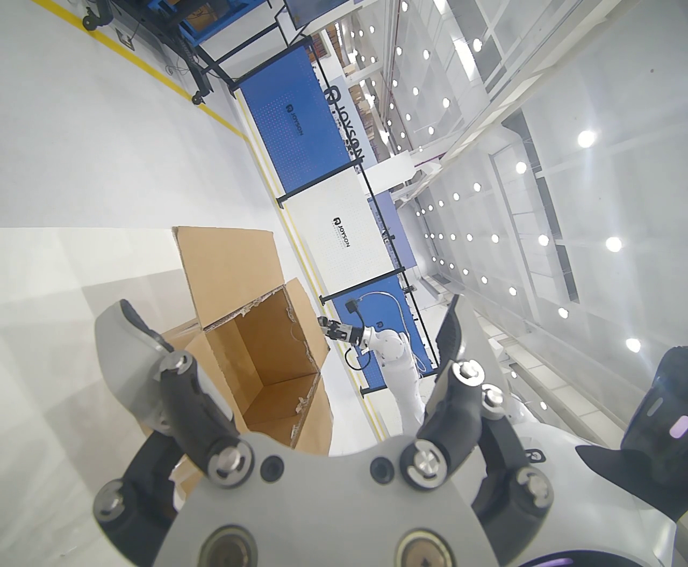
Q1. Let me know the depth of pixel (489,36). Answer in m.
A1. 3.930

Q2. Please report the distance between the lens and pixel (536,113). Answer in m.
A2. 4.057

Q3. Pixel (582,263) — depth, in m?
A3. 4.304

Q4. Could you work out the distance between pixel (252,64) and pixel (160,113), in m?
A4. 1.814

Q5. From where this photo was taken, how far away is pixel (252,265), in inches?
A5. 17.0

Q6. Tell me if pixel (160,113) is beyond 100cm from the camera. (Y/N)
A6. Y

